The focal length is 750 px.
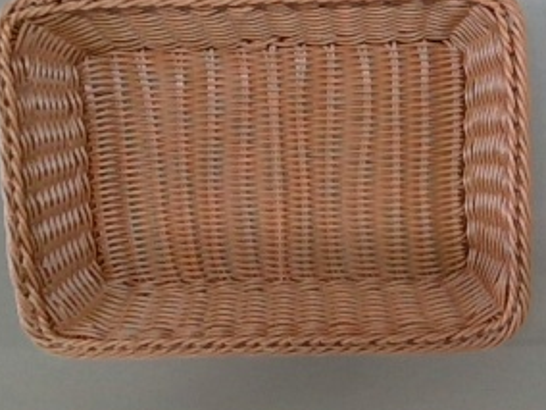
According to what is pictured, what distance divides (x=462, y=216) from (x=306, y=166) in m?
0.121

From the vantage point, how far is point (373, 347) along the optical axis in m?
0.498

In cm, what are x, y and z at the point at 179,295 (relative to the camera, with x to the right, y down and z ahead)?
(-6.6, 6.5, 56.4)

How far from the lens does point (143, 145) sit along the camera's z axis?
56.2 centimetres

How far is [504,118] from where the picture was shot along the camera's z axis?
47.2cm

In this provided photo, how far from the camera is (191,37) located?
52.8cm

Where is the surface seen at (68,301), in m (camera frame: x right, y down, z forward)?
(-0.142, 0.067, 0.553)

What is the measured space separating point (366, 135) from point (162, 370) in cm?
23.8

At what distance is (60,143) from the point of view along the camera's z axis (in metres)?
0.550

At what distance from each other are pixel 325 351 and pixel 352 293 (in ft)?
0.187

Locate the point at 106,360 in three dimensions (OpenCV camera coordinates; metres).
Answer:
(-0.124, 0.118, 0.597)

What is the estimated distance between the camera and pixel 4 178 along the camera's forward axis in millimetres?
510

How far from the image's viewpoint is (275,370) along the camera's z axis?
58.1cm

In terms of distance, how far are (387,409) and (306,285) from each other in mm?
117

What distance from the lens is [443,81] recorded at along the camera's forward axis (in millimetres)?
524

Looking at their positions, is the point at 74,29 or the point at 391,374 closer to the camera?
the point at 74,29

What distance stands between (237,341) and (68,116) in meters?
0.202

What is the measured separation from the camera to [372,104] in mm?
534

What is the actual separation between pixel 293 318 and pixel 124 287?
0.448 ft

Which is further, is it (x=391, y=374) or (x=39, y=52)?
(x=391, y=374)
